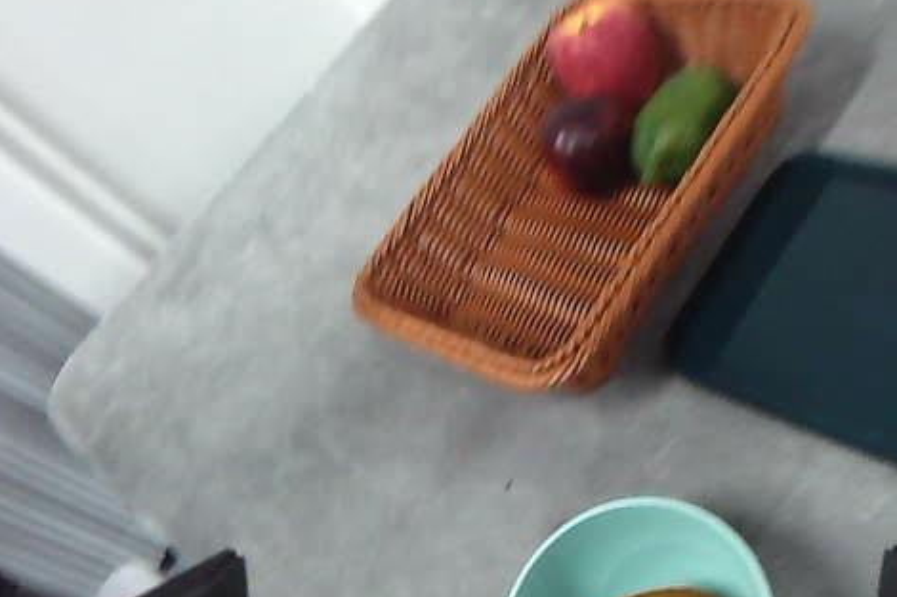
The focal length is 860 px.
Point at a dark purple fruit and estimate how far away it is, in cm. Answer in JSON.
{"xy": [586, 140], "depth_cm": 51.2}
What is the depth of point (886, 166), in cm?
47.6
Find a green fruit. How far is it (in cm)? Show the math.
Position in the image: (676, 123)
Opposite edges: (638, 180), (711, 66)
Size in the image = √((711 - 638)² + (180 - 66)²) = 135 px
Physical size ≈ 7.6 cm
Depth = focal length × physical size / size in the image = 860 × 7.6 / 135 = 48.4 cm
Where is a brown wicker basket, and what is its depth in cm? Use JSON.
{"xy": [567, 180], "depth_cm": 53.8}
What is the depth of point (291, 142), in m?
0.787
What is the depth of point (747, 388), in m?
0.442
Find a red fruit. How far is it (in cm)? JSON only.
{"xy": [607, 46], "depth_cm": 53.1}
